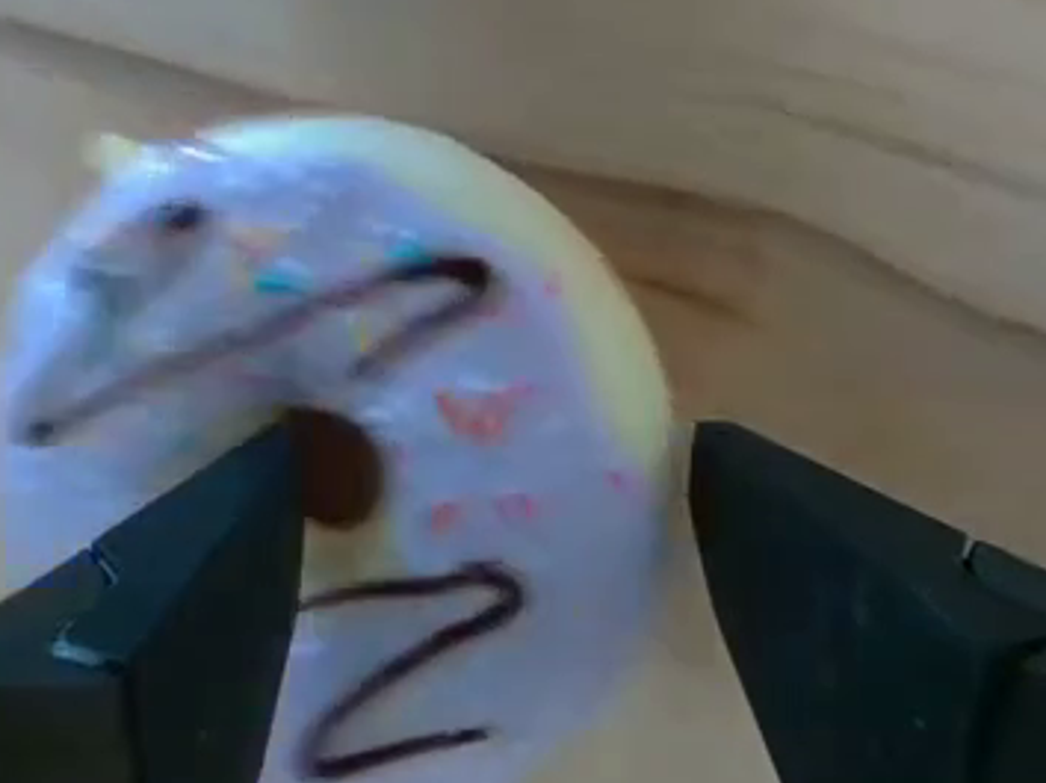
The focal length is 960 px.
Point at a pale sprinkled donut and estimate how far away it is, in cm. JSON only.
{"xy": [329, 450], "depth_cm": 10.9}
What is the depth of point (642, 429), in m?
0.10
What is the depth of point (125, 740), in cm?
5.5
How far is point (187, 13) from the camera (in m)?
0.14
